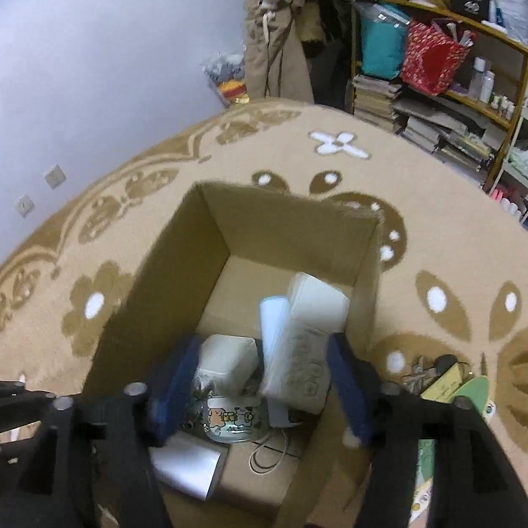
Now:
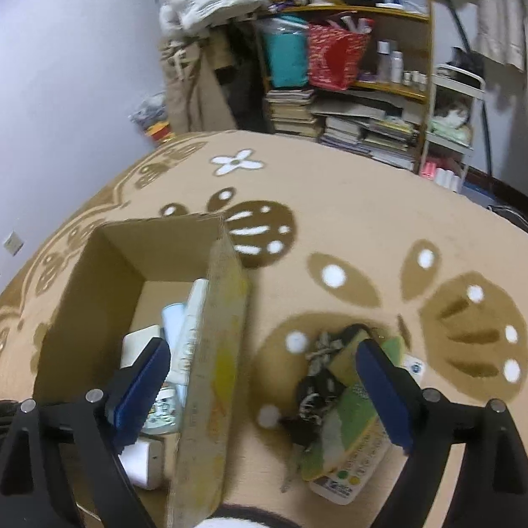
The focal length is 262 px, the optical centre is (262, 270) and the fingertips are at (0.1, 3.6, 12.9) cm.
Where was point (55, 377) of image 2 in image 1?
[118, 353]
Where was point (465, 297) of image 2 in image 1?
out of view
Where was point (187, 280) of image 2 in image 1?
[286, 268]
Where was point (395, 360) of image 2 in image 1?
[477, 398]
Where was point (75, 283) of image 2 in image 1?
[162, 248]
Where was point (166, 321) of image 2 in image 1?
[264, 316]
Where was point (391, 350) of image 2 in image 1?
[475, 388]
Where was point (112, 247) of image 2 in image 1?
[208, 212]
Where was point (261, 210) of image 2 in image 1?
[371, 207]
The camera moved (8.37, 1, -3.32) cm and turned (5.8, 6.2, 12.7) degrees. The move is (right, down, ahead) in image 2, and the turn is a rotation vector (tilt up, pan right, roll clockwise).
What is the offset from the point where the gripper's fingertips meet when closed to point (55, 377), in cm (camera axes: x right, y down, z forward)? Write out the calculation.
In image 1: (118, 353)
Lens distortion: too large to triangulate
Estimated depth ≈ 15.9 cm
Right of the camera ≈ -17.9 cm
Down from the camera ≈ 9.2 cm
Offset = (right, down, depth) − fingertips = (-17.9, 9.2, 15.9) − (0.1, 3.6, 12.9) = (-18.0, 5.6, 3.0) cm
Between the fingers? no
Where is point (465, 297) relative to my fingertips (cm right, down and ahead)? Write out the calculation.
In image 1: out of view, so can't triangulate
Estimated depth ≈ 22.9 cm
Right of the camera ≈ 22.8 cm
Down from the camera ≈ 3.0 cm
Offset = (right, down, depth) − fingertips = (22.8, 3.0, 22.9) − (0.1, 3.6, 12.9) = (22.7, -0.6, 10.0) cm
Between the fingers? no
